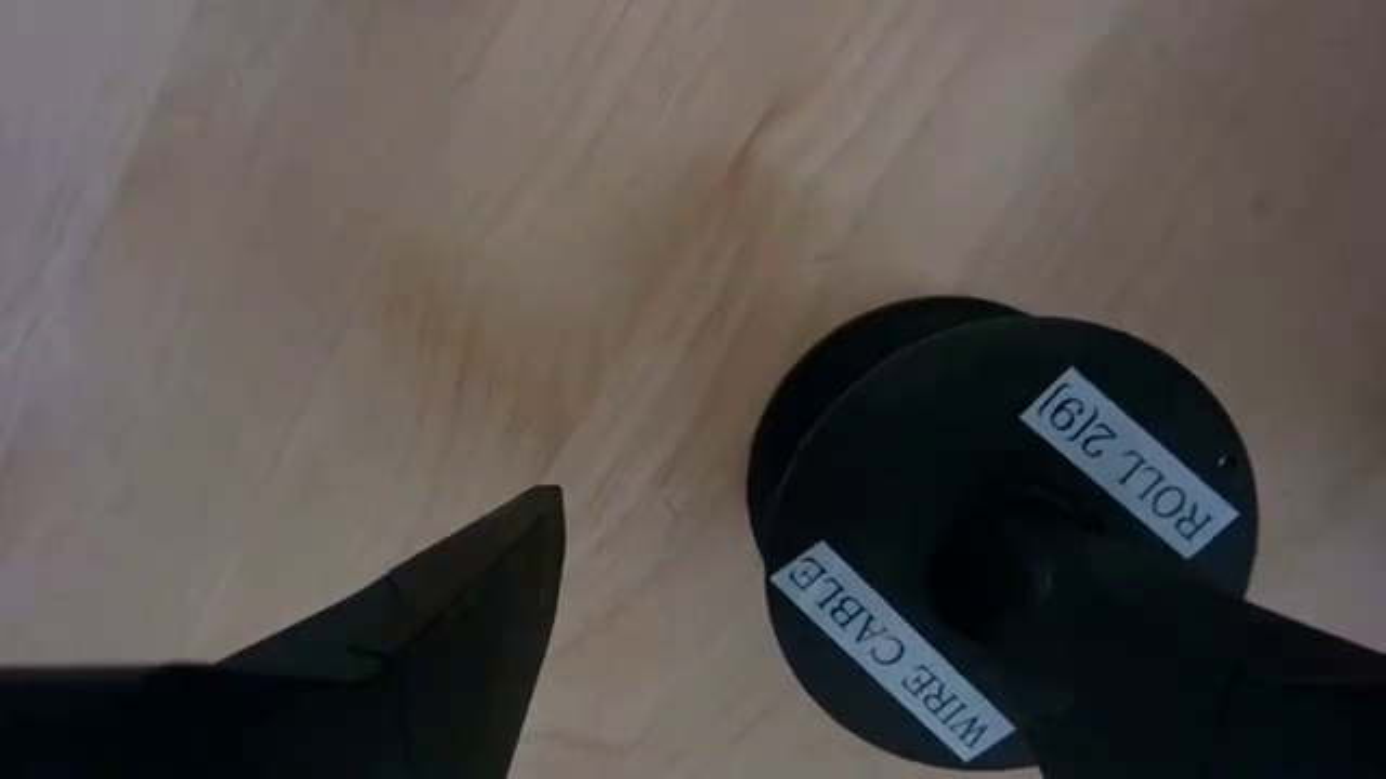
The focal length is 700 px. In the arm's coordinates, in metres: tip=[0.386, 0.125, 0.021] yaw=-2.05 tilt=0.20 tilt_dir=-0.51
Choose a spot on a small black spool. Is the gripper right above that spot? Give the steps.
Small black spool: pixel (901, 461)
Going straight down, the gripper lands at: (762, 517)
Offset right in the image ≈ 0.017 m
Offset up in the image ≈ 0.013 m
Image right, in the arm's axes = (cos(yaw), sin(yaw)) = (cos(-2.05), sin(-2.05)) = (-0.461, -0.887)
Image up, in the arm's axes = (-sin(yaw), cos(yaw)) = (0.887, -0.461)
Move = offset right × image right + offset up × image up = 0.017 × (-0.461, -0.887) + 0.013 × (0.887, -0.461) = (0.004, -0.021) m
New position = tip + move = (0.386, 0.125) + (0.004, -0.021) = (0.390, 0.104) m
Length of the move = √(0.004² + (-0.021)²) = 0.021 m
Lined up (within 0.02 m)? 0.021 ≥ 0.02, so no
